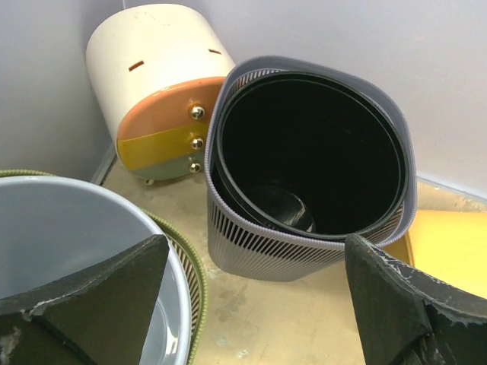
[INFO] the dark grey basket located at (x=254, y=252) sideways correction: 17 millimetres to the left.
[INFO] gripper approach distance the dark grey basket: 127 millimetres.
